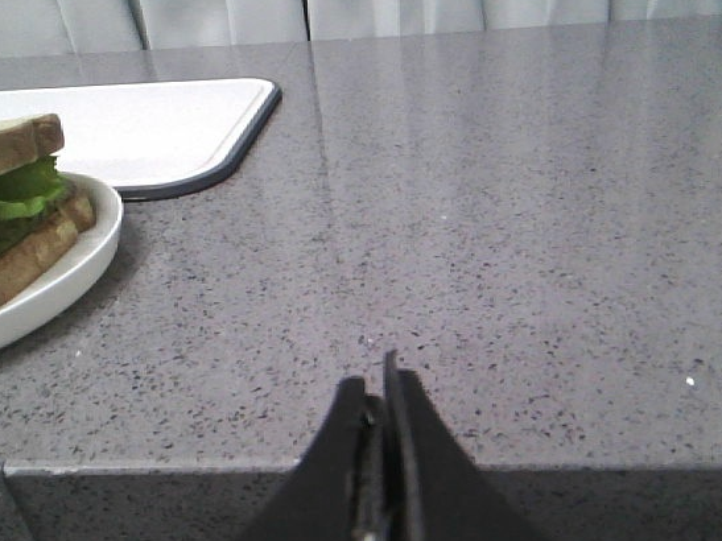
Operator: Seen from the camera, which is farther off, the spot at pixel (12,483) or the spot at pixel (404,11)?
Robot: the spot at pixel (404,11)
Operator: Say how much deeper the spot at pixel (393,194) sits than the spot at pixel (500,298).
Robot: 9.7 cm
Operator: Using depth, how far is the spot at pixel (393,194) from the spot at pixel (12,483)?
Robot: 22.9 cm
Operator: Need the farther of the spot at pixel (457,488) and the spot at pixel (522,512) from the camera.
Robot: the spot at pixel (522,512)
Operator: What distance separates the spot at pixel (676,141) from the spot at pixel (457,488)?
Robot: 38.4 cm
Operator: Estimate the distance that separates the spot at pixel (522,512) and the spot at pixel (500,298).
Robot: 9.2 cm
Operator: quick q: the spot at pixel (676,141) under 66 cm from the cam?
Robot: yes
